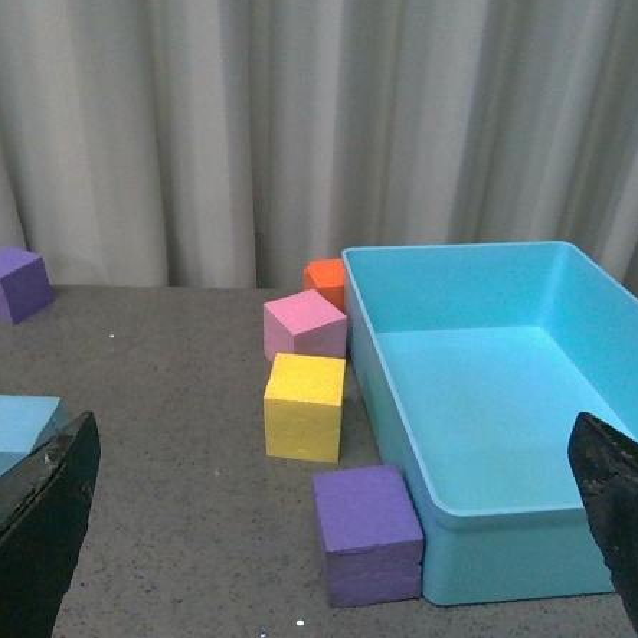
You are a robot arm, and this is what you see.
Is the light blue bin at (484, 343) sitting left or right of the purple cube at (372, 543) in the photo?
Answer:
right
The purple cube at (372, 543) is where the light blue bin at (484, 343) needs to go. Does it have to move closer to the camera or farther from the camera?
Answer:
closer
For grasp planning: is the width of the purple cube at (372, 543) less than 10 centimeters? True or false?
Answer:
true
